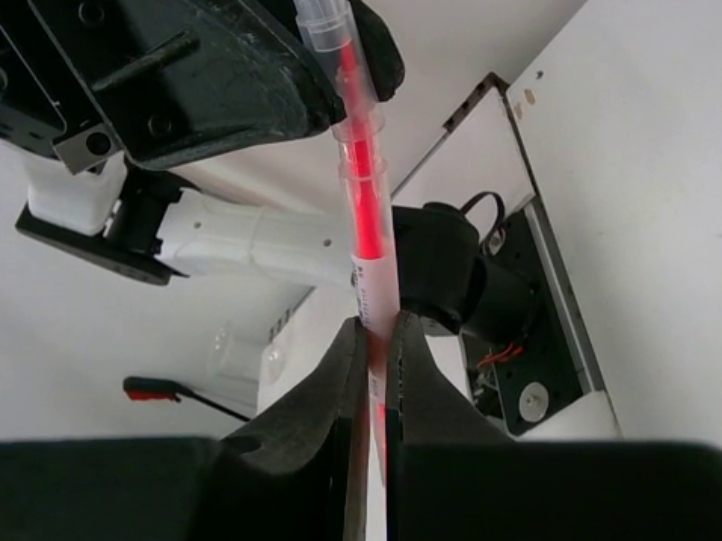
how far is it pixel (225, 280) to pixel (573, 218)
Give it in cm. 58.1 cm.
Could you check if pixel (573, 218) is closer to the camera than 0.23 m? No.
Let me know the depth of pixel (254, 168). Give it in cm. 76.9 cm.
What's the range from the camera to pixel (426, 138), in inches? 29.4 in.
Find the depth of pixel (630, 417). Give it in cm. 36.7 cm.
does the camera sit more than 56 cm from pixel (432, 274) No.
